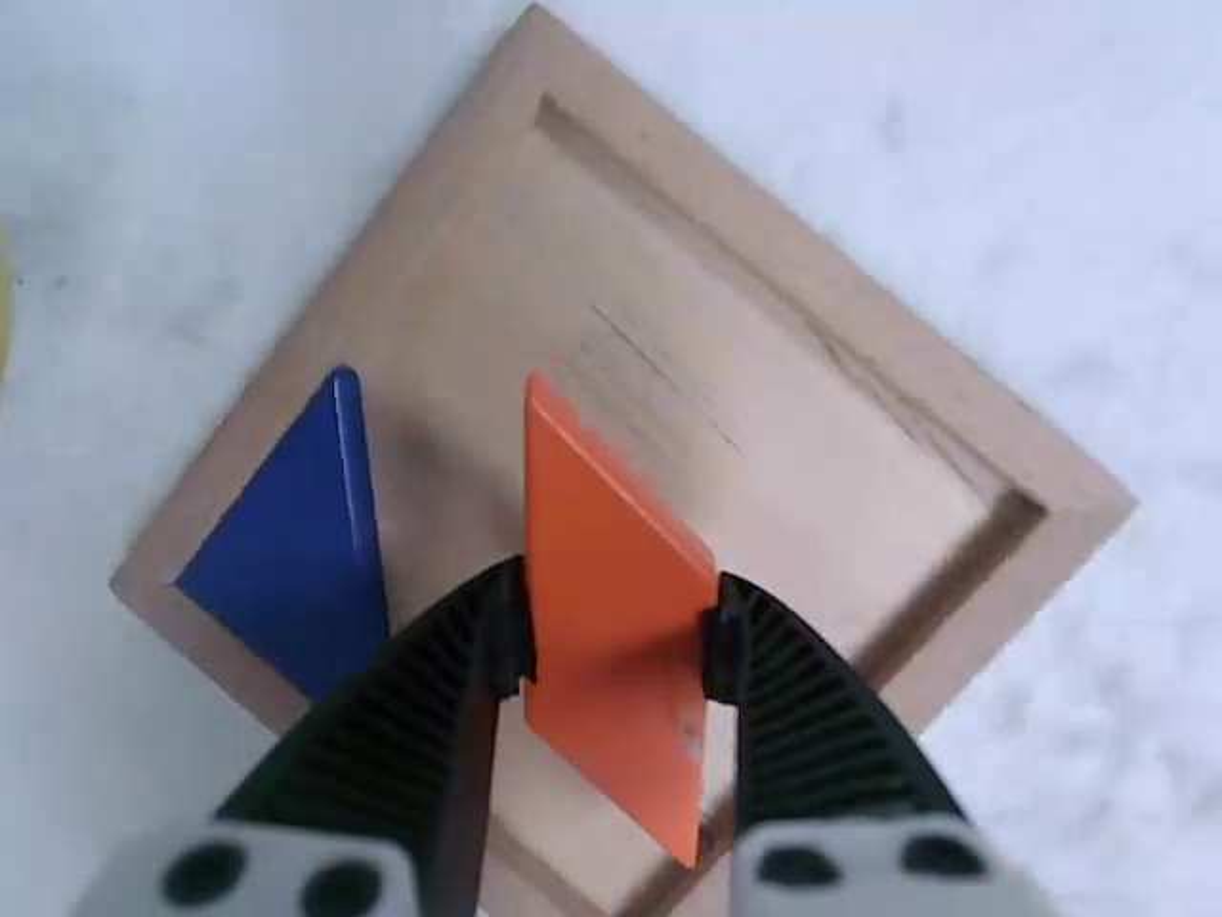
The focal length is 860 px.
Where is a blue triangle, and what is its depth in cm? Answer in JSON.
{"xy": [289, 535], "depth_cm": 14.5}
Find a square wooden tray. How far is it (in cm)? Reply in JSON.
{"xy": [841, 300], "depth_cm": 13.4}
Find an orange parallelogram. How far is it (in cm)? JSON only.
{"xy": [590, 516], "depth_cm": 11.2}
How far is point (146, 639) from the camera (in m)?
0.148
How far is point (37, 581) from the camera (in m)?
0.146
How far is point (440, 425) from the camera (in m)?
0.142
